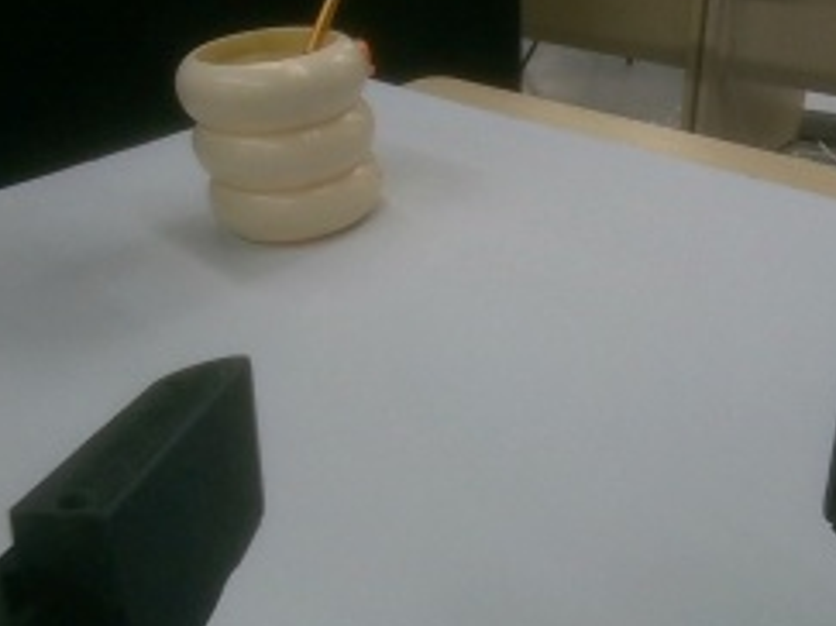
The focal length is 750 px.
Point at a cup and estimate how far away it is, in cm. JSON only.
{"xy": [273, 104], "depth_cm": 37.6}
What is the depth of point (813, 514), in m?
0.246
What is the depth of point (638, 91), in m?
2.532
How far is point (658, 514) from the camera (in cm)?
25.1
